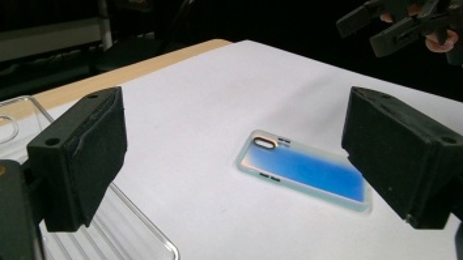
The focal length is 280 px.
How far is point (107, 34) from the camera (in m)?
1.774
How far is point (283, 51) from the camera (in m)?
0.699
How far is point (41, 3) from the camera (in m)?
1.776
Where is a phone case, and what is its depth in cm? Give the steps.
Position in the image: (314, 171)
Endpoints: (243, 147), (368, 190)
Span in the image = sqrt((368 - 243)^2 + (190 - 147)^2) = 132 px
True span: about 14.8 cm
Distance = focal length * true span / span in the image = 280 * 14.8 / 132 = 31.4 cm
